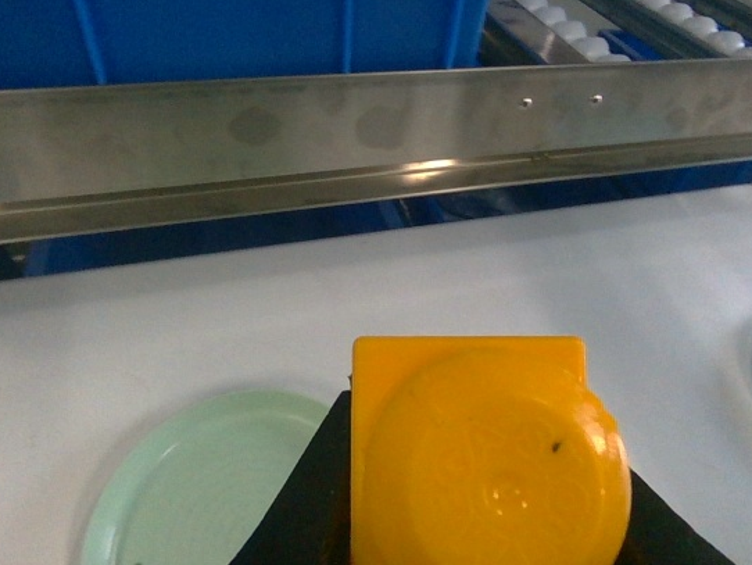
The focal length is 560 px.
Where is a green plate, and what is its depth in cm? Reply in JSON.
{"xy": [192, 492], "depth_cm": 34.3}
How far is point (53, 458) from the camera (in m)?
0.352
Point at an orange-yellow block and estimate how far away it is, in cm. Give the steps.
Position in the image: (490, 481)
Edges: (353, 473), (629, 473)
Span in the image = 629 − 353 = 276 px
Real span ≈ 3.3 cm
Depth = focal length × real span / span in the image = 560 × 3.3 / 276 = 6.7 cm
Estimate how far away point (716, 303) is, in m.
0.504
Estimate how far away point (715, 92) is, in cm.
42.5
